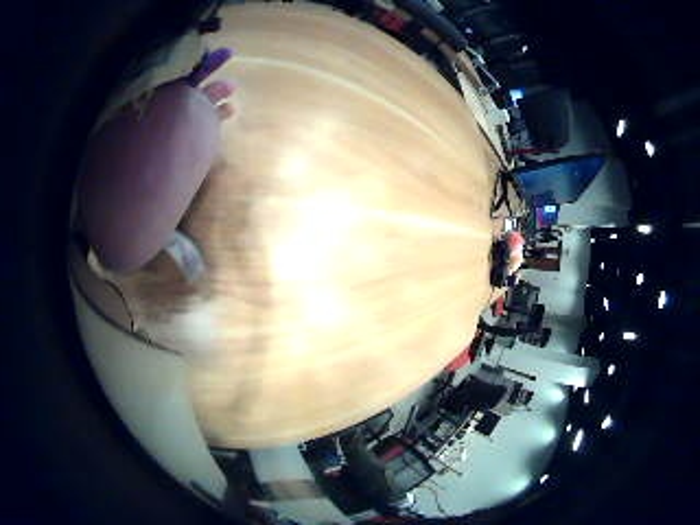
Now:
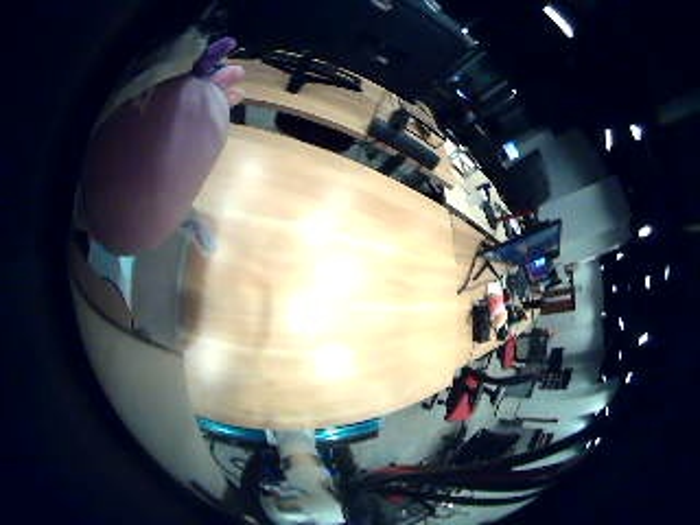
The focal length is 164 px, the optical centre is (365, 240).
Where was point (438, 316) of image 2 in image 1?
[473, 246]
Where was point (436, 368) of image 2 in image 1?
[464, 324]
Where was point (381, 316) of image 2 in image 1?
[400, 237]
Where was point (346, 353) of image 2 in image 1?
[328, 325]
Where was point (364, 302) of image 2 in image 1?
[364, 205]
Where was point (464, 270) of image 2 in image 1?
[487, 194]
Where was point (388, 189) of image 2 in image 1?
[397, 48]
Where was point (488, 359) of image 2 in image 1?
hidden
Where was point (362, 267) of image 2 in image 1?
[357, 130]
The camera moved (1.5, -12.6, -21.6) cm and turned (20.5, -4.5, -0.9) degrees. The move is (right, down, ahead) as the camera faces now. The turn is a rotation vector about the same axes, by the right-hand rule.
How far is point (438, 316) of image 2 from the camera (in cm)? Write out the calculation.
Same point in image 1: (473, 246)
Lens distortion: too large to triangulate
Depth by eye ≈ 49.4 cm
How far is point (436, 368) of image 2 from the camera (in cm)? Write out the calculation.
Same point in image 1: (464, 324)
Lens distortion: too large to triangulate
Depth by eye ≈ 43.3 cm
